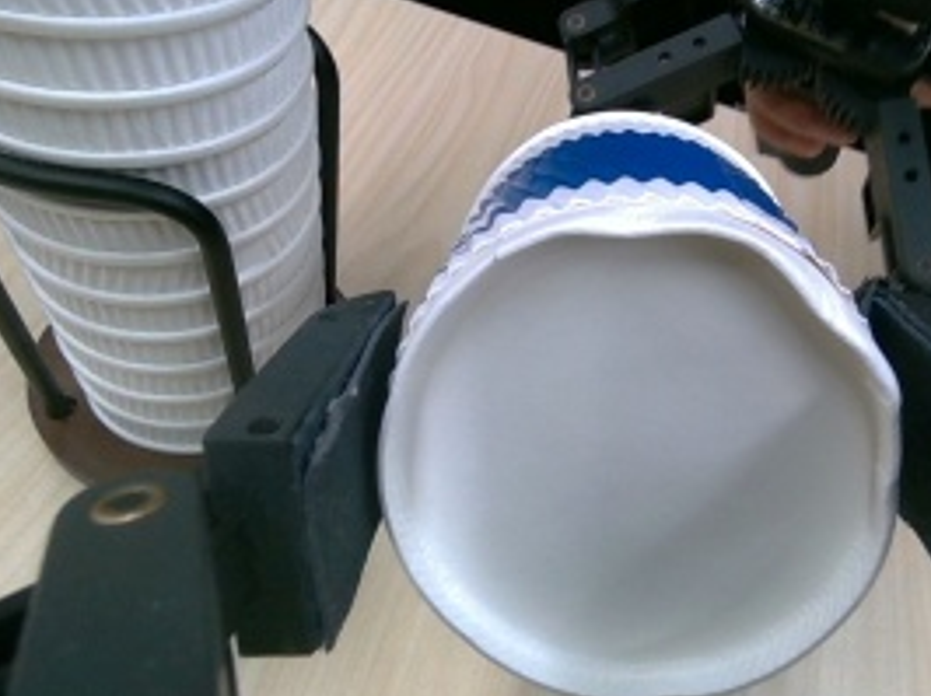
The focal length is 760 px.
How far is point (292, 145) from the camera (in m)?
0.184
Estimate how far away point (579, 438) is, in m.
0.081
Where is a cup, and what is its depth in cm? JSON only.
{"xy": [638, 442], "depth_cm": 8.1}
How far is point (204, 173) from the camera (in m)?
0.166
